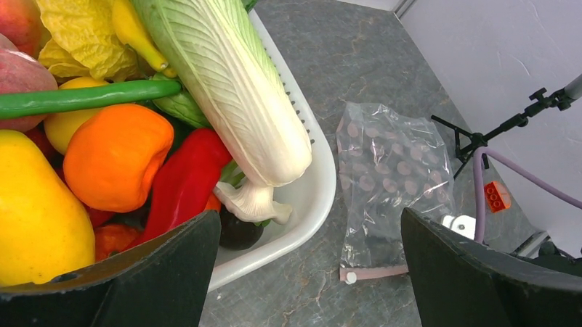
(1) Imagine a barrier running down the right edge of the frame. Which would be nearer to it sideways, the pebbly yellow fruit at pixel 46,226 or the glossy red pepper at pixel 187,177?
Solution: the glossy red pepper
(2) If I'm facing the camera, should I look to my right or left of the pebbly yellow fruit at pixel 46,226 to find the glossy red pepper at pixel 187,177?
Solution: left
